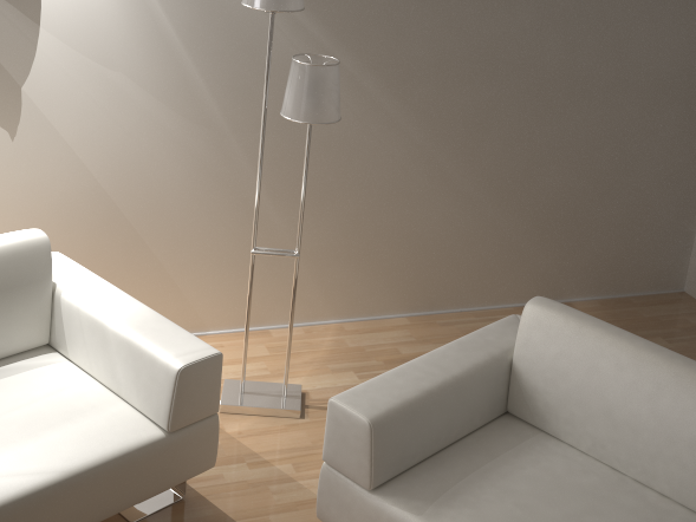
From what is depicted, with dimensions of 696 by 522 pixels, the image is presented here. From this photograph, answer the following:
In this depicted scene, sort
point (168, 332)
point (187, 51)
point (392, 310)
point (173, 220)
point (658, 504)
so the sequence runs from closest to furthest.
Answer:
1. point (658, 504)
2. point (168, 332)
3. point (187, 51)
4. point (173, 220)
5. point (392, 310)

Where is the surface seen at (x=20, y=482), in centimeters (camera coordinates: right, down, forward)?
(-83, 55, 271)

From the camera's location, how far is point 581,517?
110 inches

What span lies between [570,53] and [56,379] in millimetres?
2558

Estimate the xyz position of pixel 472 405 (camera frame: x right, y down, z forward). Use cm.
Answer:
(36, 42, 309)

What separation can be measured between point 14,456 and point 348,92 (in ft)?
6.48

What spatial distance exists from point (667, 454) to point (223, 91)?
2059 mm

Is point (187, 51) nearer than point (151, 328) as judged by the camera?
No

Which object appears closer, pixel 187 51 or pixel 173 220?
pixel 187 51

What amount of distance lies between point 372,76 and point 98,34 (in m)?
1.10

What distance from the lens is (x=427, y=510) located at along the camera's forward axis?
2.77 m

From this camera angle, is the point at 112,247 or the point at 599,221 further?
the point at 599,221

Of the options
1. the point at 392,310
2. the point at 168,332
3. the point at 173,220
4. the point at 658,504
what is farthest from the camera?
the point at 392,310

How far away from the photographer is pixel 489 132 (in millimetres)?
4440

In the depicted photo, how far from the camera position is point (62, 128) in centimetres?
376

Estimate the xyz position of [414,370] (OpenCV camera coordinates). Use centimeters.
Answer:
(19, 31, 304)

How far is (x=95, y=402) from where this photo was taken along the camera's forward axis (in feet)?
10.1

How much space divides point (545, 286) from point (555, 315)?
1.80m

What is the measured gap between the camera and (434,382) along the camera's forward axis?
2989mm

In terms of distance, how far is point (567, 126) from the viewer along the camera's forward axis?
4576 mm

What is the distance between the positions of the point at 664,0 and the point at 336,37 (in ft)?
5.14

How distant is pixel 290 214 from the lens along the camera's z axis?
4.25 metres

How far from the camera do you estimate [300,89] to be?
3346 mm
